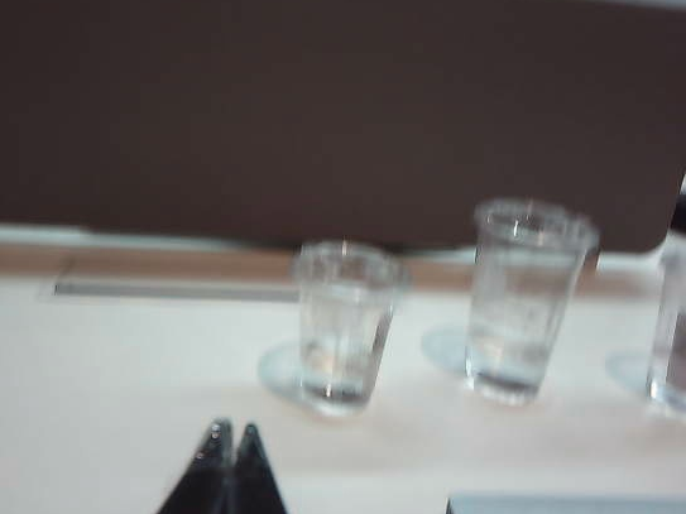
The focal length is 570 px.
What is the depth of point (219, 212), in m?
0.762
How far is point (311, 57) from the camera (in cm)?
69.9
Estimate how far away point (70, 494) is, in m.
0.361
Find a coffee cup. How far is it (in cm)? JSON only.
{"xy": [344, 322], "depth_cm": 43.6}
